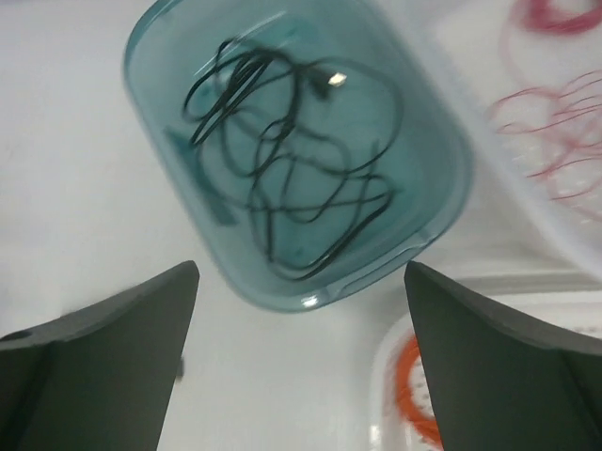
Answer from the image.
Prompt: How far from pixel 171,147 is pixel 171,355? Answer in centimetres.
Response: 30.3 cm.

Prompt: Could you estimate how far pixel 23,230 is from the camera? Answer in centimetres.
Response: 49.7 cm.

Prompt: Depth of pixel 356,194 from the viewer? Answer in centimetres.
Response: 40.7 cm.

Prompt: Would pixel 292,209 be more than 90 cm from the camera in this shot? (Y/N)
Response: N.

